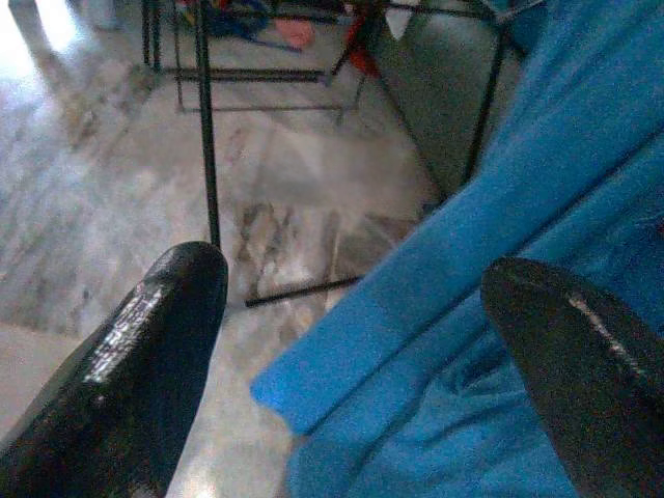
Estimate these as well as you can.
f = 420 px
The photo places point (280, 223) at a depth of 1.01 m.
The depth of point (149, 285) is 0.07 m.
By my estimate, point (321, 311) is 0.89 m from the camera.
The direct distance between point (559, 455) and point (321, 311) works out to 0.83 m.
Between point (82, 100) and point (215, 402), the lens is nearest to point (215, 402).
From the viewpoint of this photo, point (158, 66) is 1.14 m away.
